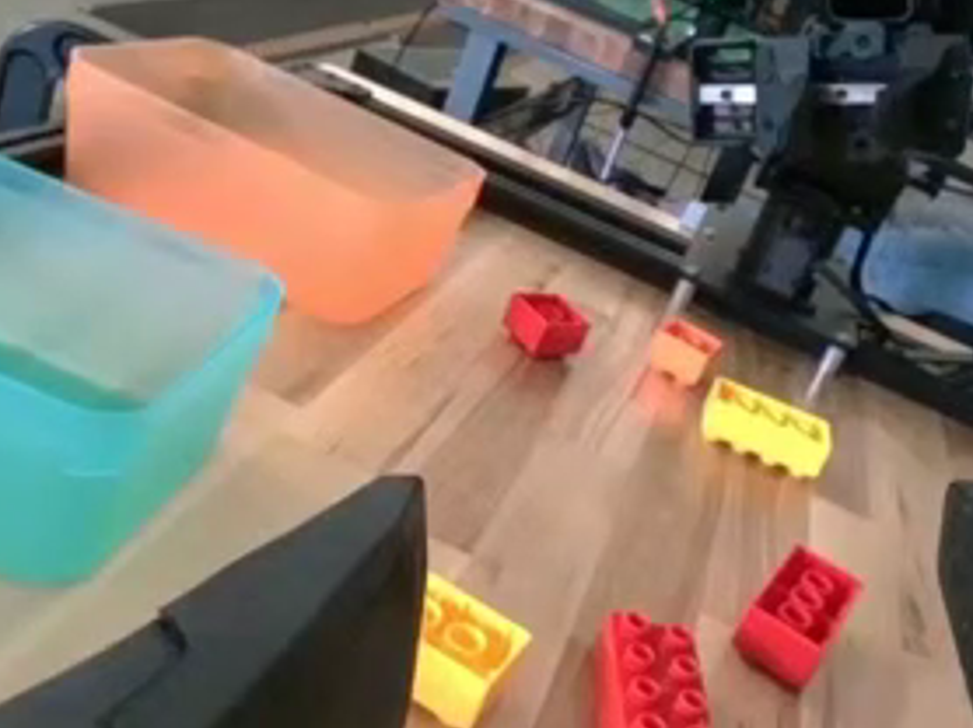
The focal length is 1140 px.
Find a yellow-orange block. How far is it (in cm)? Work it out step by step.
Pixel: (474, 642)
Edge pixels: (421, 701), (482, 603)
Size in the image = √((482 - 421)² + (701 - 603)²) = 115 px
Actual size ≈ 3.5 cm
Depth = focal length · actual size / size in the image = 1140 · 3.5 / 115 = 34.7 cm
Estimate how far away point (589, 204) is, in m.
0.82
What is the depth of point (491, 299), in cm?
63.8
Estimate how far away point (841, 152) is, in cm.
60.4
